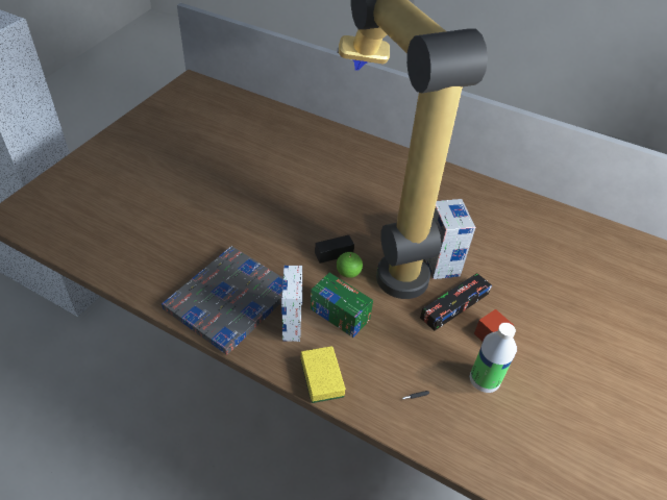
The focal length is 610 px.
Prompt: Quick one: depth of the point at (265, 320)? I need it in m. Reply in plain English.
Response: The depth is 1.38 m.

Prompt: Quick one: depth of the box at (292, 302)? I need it in m. Reply in plain English.
Response: The depth is 1.24 m.

Prompt: Quick one: depth of the point at (657, 271)? I need it in m. Reply in plain English.
Response: The depth is 1.55 m.

Prompt: Quick one: depth of the sponge at (322, 374)? I need it in m. Reply in plain English.
Response: The depth is 1.25 m.

Prompt: Quick one: depth of the point at (490, 476)? I need it in m. Reply in plain English.
Response: The depth is 1.16 m.

Prompt: Quick one: depth of the point at (405, 4)? I need it in m. Reply in plain English.
Response: The depth is 1.18 m.

Prompt: Which one is more distant from the lens: the point at (559, 157) or the point at (430, 250)? Reply in plain English.
Response: It's the point at (559, 157).

Prompt: depth of the point at (439, 273)
I need it in m. Reply in plain English.
Response: The depth is 1.48 m.

